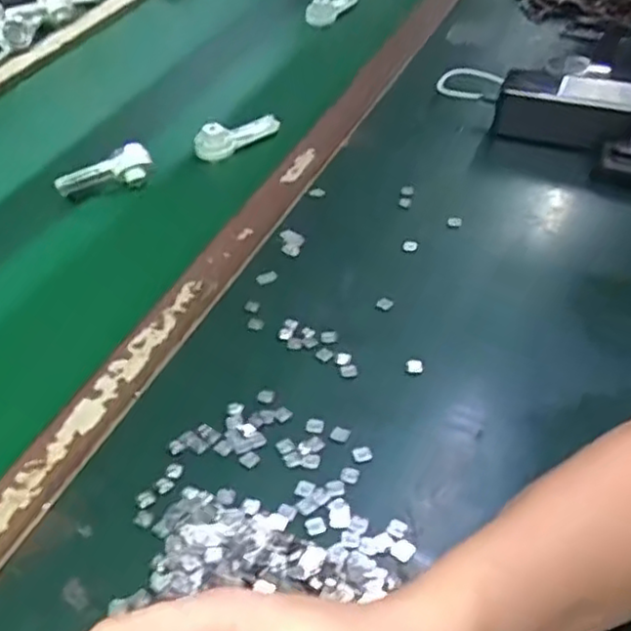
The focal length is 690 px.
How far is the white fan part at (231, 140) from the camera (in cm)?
72.9
